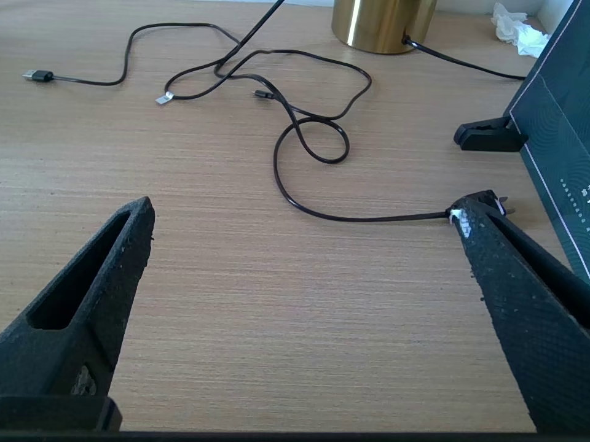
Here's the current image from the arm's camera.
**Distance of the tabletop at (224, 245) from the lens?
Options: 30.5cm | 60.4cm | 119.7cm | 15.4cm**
30.5cm

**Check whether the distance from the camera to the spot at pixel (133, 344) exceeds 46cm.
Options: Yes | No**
No

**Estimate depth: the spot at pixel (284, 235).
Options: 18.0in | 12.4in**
12.4in

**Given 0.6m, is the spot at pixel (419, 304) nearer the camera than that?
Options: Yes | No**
Yes

